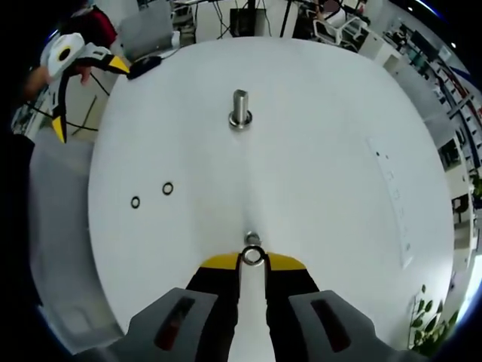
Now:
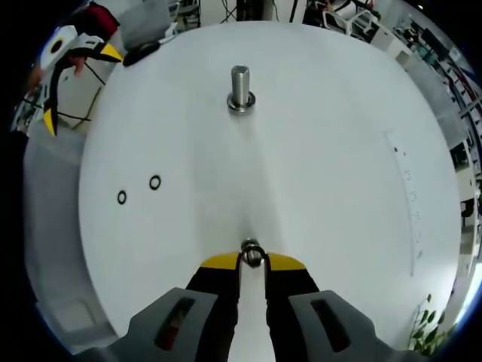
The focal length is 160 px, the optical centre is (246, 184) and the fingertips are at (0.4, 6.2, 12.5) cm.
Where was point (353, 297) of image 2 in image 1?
[350, 294]
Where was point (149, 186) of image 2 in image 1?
[162, 192]
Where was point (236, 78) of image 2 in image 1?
[237, 101]
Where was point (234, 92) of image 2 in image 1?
[235, 111]
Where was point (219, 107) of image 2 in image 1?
[220, 123]
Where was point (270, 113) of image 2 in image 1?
[266, 127]
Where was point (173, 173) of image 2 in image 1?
[180, 181]
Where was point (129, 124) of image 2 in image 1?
[137, 135]
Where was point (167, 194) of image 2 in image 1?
[175, 200]
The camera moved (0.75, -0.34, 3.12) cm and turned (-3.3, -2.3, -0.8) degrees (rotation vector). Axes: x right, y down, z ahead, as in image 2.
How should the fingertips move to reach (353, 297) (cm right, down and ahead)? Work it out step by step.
Same point in image 1: (350, 294)
Lens distortion: too large to triangulate
Estimated depth ≈ 14.0 cm
Right of the camera ≈ 14.5 cm
Down from the camera ≈ 15.4 cm
Offset = (right, down, depth) − fingertips = (14.5, 15.4, 14.0) − (0.4, 6.2, 12.5) = (14.1, 9.2, 1.5) cm
Is that point where the fingertips would close? no
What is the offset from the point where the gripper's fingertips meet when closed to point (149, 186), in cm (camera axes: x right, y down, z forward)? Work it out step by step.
Same point in image 1: (162, 192)
Lens distortion: too large to triangulate
Estimated depth ≈ 17.2 cm
Right of the camera ≈ -12.1 cm
Down from the camera ≈ 0.3 cm
Offset = (right, down, depth) − fingertips = (-12.1, 0.3, 17.2) − (0.4, 6.2, 12.5) = (-12.5, -5.9, 4.7) cm
Is that point where the fingertips would close? no
